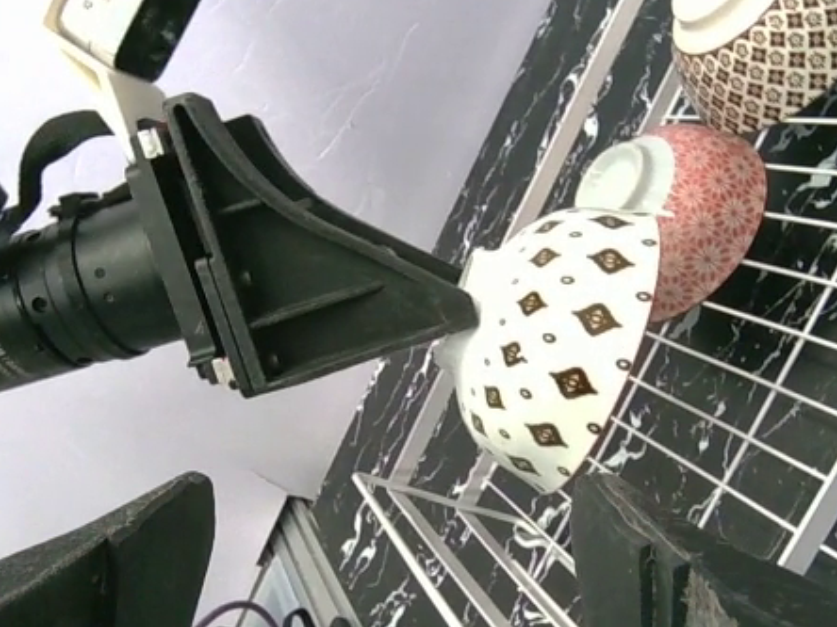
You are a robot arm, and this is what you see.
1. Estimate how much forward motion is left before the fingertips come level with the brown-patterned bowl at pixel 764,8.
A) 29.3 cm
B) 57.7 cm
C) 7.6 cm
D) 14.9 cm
A) 29.3 cm
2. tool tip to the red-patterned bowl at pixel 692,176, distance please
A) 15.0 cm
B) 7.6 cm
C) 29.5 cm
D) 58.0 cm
C) 29.5 cm
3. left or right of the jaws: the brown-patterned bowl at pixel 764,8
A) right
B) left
A) right
